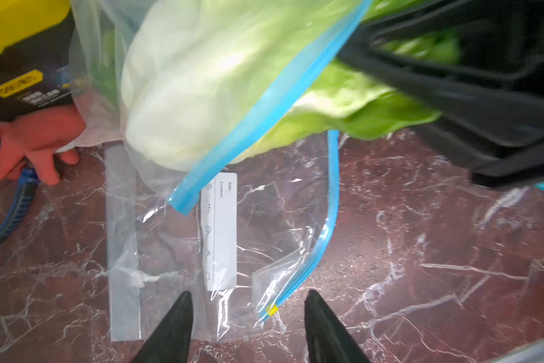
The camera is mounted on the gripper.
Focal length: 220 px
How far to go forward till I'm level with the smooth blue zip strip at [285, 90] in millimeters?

33 mm along the approach axis.

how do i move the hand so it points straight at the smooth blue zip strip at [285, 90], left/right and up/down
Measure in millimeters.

15 mm to the right and 76 mm up, roughly.

